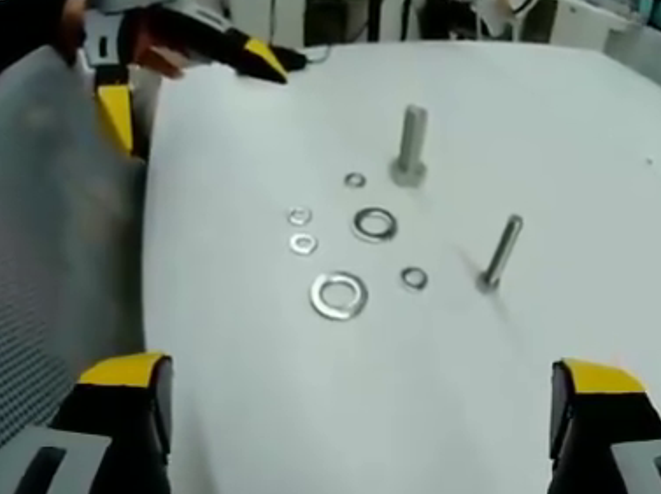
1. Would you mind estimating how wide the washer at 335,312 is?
36 millimeters
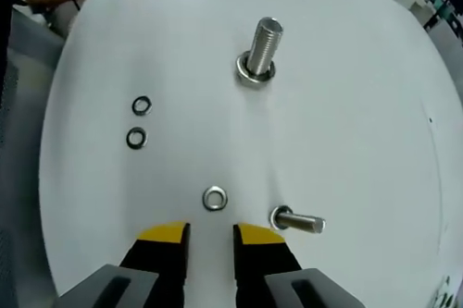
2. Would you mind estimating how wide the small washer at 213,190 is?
18 millimeters
